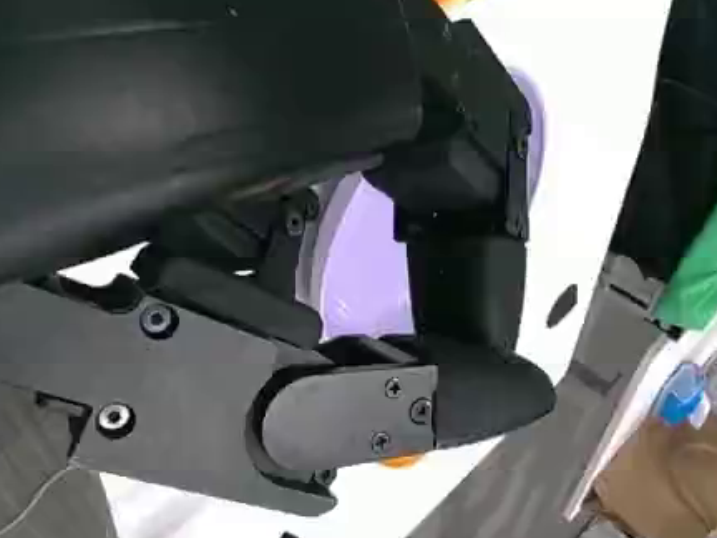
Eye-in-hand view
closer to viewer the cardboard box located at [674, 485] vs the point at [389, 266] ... point at [389, 266]
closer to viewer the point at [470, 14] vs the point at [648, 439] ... point at [470, 14]
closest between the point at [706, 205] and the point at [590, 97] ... point at [590, 97]
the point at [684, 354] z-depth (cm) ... 115.1
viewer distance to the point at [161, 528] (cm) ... 35.9
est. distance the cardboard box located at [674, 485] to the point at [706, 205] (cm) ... 67.3
